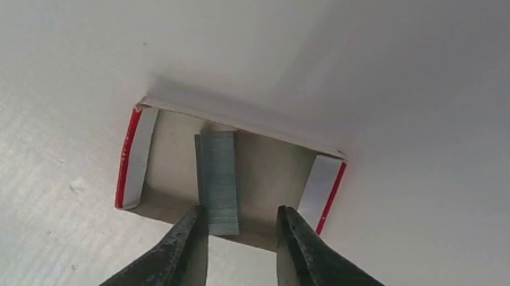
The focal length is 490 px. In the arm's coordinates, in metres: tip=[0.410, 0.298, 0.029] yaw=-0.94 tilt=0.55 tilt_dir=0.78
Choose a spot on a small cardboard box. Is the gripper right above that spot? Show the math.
Small cardboard box: pixel (290, 170)
Spot straight below the gripper: (244, 195)
Offset right in the picture ≈ 0.015 m
Offset up in the picture ≈ 0.009 m
Picture right, in the arm's axes = (cos(yaw), sin(yaw)) = (cos(-0.94), sin(-0.94)) = (0.590, -0.808)
Picture up, in the arm's axes = (-sin(yaw), cos(yaw)) = (0.808, 0.590)
Move = offset right * picture right + offset up * picture up = 0.015 * (0.590, -0.808) + 0.009 * (0.808, 0.590) = (0.016, -0.007) m
Goal = tip + move = (0.410, 0.298) + (0.016, -0.007) = (0.426, 0.291) m
Distance to move = sqrt(0.016^2 + (-0.007)^2) = 0.017 m
Lined up (within 0.02 m)? 0.017 < 0.02, so yes
